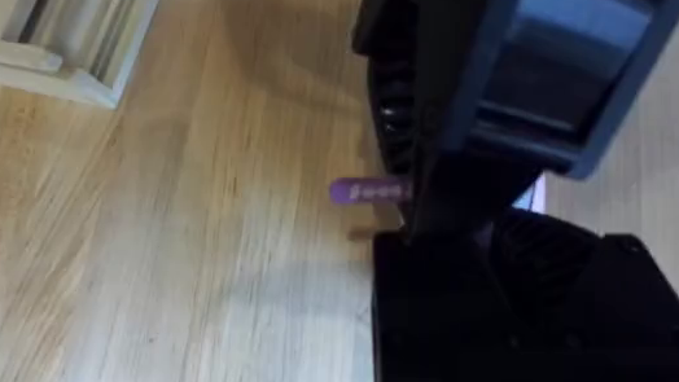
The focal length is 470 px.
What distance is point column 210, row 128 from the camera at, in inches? I'd estimate 12.2 inches.
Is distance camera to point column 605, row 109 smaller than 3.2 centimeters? No
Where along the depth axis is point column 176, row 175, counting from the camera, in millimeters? Close to 305 millimeters.
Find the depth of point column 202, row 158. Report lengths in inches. Point column 202, row 158 sits about 12.0 inches away.
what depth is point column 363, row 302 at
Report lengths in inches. It's 10.7 inches away.
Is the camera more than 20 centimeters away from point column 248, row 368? Yes
